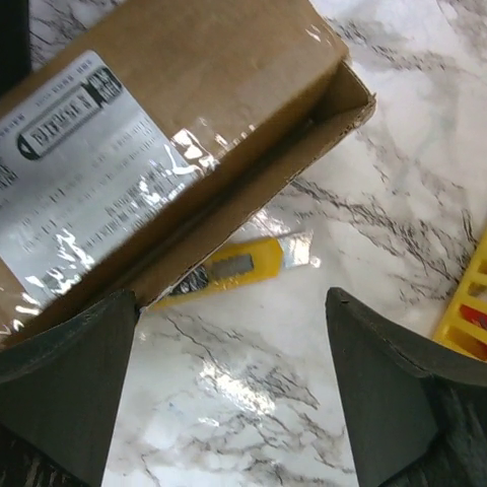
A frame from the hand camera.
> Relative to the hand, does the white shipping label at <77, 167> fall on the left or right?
Left.
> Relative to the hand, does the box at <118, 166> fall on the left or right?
Left.
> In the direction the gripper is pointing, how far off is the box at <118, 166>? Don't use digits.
Three centimetres.
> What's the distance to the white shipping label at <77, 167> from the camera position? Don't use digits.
Fourteen centimetres.
